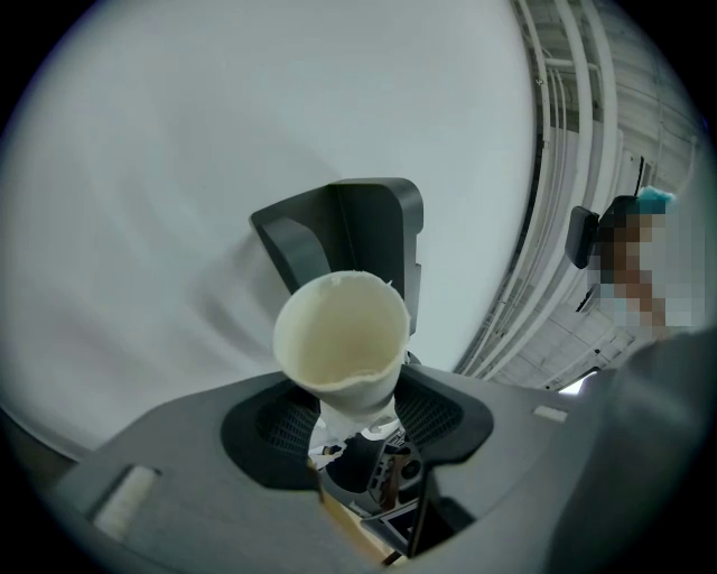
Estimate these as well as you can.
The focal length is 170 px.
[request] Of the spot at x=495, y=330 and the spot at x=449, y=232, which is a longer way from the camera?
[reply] The spot at x=495, y=330.
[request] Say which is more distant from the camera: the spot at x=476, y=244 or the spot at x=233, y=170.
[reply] The spot at x=476, y=244.
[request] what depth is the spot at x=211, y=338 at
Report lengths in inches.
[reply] 6.4 inches.
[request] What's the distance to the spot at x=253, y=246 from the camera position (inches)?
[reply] 5.9 inches.
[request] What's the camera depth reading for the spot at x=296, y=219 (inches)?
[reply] 6.0 inches.
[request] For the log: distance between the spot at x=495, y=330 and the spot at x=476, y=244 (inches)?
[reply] 83.9 inches.
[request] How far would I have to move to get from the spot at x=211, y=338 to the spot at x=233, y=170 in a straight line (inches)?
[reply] 7.3 inches.
